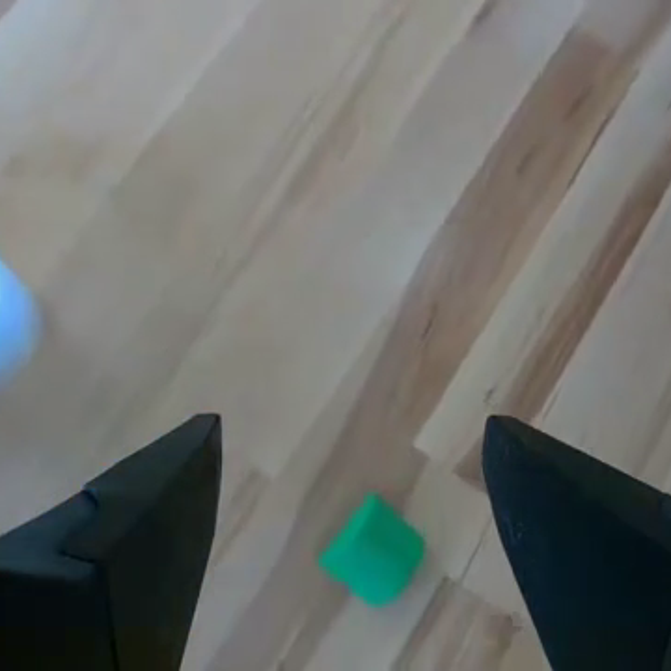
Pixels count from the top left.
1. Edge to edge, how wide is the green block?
It measures about 0.036 m.
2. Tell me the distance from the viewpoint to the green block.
Depth: 0.256 m.
